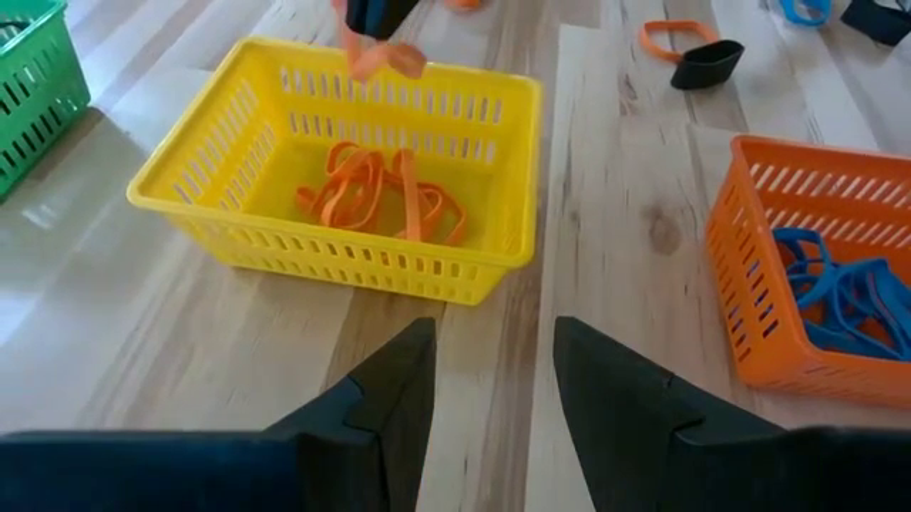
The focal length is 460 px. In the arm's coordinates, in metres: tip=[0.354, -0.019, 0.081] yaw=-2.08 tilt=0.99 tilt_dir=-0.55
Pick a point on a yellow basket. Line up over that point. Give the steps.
Yellow basket: at (279, 105)
Spot straight below the gripper: (471, 443)
Error right in the picture: about -0.105 m
Error up in the picture: about 0.165 m
Picture right, in the arm's axes = (cos(yaw), sin(yaw)) = (cos(-2.08), sin(-2.08)) = (-0.487, -0.873)
Picture up, in the arm's axes = (-sin(yaw), cos(yaw)) = (0.873, -0.487)
Move = error right * picture right + error up * picture up = -0.105 * (-0.487, -0.873) + 0.165 * (0.873, -0.487) = (0.195, 0.011) m
New position = tip + move = (0.354, -0.019) + (0.195, 0.011) = (0.549, -0.008) m
Length of the move = sqrt(0.195^2 + 0.011^2) = 0.195 m
Lined up before the move (within 0.02 m)? 0.195 >= 0.02, so no
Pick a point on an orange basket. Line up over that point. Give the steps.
Orange basket: at (833, 191)
Spot straight below the gripper: (471, 443)
Error right in the picture: about 0.179 m
Error up in the picture: about 0.112 m
Picture right, in the arm's axes = (cos(yaw), sin(yaw)) = (cos(-2.08), sin(-2.08)) = (-0.487, -0.873)
Picture up, in the arm's axes = (-sin(yaw), cos(yaw)) = (0.873, -0.487)
Move = error right * picture right + error up * picture up = 0.179 * (-0.487, -0.873) + 0.112 * (0.873, -0.487) = (0.011, -0.211) m
New position = tip + move = (0.354, -0.019) + (0.011, -0.211) = (0.365, -0.230) m
Length of the move = sqrt(0.011^2 + (-0.211)^2) = 0.211 m
Lined up before the move (within 0.02 m)? 0.211 >= 0.02, so no
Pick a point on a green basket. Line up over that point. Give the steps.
Green basket: at (43, 80)
Spot straight below the gripper: (471, 443)
Error right in the picture: about -0.223 m
Error up in the picture: about 0.164 m
Picture right, in the arm's axes = (cos(yaw), sin(yaw)) = (cos(-2.08), sin(-2.08)) = (-0.487, -0.873)
Picture up, in the arm's axes = (-sin(yaw), cos(yaw)) = (0.873, -0.487)
Move = error right * picture right + error up * picture up = -0.223 * (-0.487, -0.873) + 0.164 * (0.873, -0.487) = (0.252, 0.115) m
New position = tip + move = (0.354, -0.019) + (0.252, 0.115) = (0.606, 0.096) m
Length of the move = sqrt(0.252^2 + 0.115^2) = 0.277 m
Lined up before the move (within 0.02 m)? 0.277 >= 0.02, so no
